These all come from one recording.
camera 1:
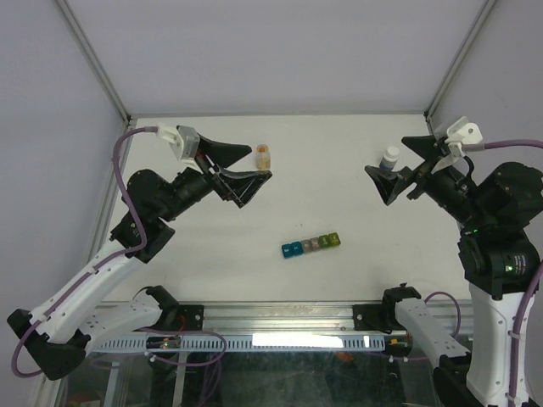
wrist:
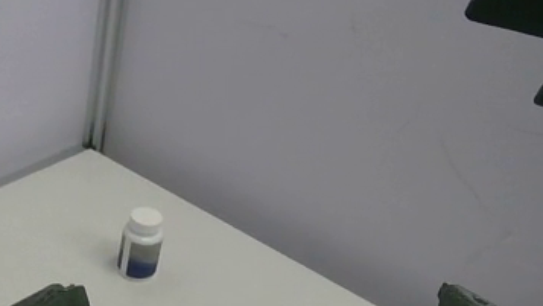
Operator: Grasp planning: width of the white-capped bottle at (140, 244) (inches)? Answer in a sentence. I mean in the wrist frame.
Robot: It measures about 1.9 inches.
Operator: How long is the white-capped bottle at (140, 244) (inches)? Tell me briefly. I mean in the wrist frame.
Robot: Looks like 3.7 inches.
